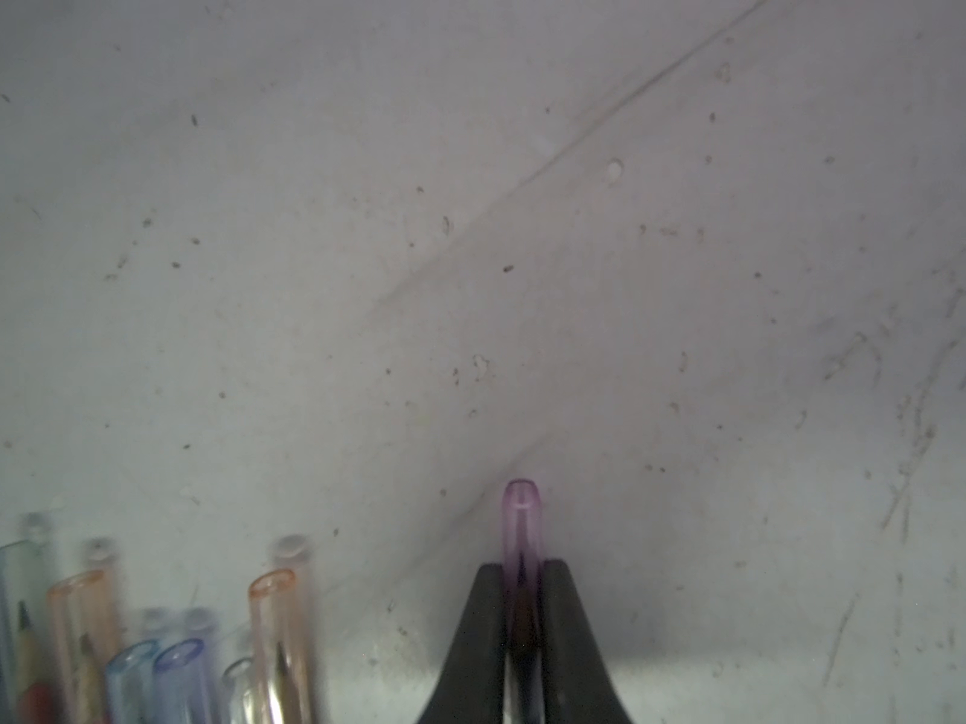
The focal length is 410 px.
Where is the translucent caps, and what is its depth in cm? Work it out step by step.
Pixel: (133, 686)
Opposite edges: (107, 678), (152, 683)
Size in pixels = √((152 - 107)² + (683 - 678)²) = 45 px
Real size ≈ 1.2 cm
Depth = focal length · real size / size in pixels = 410 · 1.2 / 45 = 10.9 cm
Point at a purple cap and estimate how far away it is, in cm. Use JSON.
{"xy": [520, 522], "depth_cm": 9.7}
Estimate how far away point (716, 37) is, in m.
0.097
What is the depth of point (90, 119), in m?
0.103
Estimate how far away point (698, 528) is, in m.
0.097
